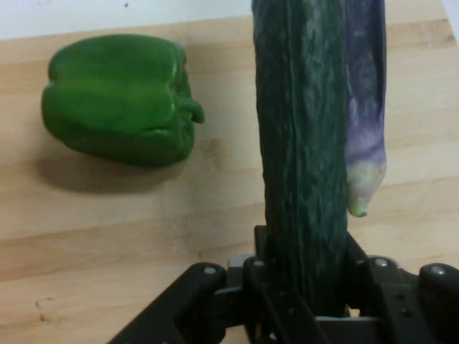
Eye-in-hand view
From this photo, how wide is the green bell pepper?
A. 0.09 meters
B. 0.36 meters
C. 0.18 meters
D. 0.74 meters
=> A. 0.09 meters
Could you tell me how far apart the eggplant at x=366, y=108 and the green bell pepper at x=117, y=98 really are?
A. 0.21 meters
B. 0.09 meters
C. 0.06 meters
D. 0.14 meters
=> D. 0.14 meters
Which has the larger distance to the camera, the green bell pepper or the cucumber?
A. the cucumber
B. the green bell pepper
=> B. the green bell pepper
